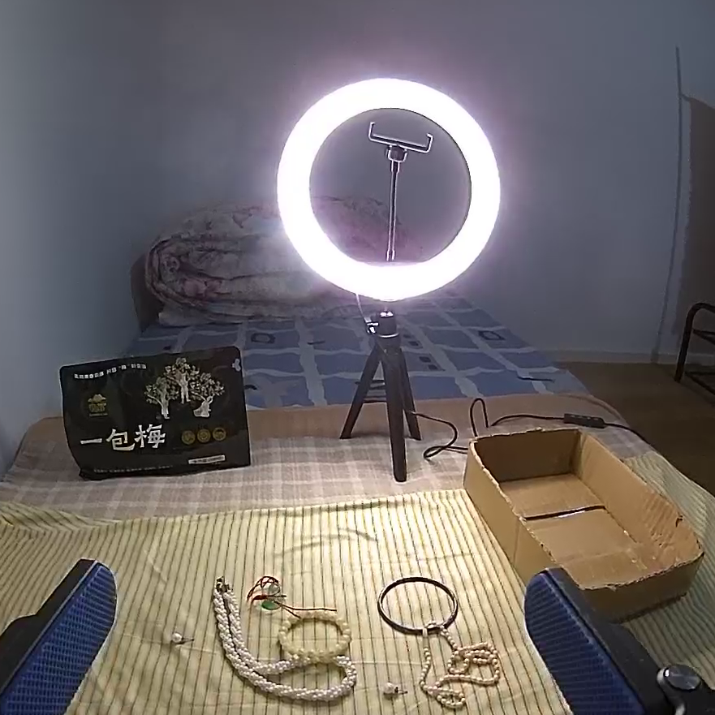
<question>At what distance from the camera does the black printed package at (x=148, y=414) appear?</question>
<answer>23.7 inches</answer>
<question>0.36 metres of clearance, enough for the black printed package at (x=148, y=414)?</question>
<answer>yes</answer>
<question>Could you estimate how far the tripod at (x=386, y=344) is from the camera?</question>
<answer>23.7 inches</answer>
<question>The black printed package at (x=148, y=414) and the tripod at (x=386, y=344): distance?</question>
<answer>12.1 inches</answer>
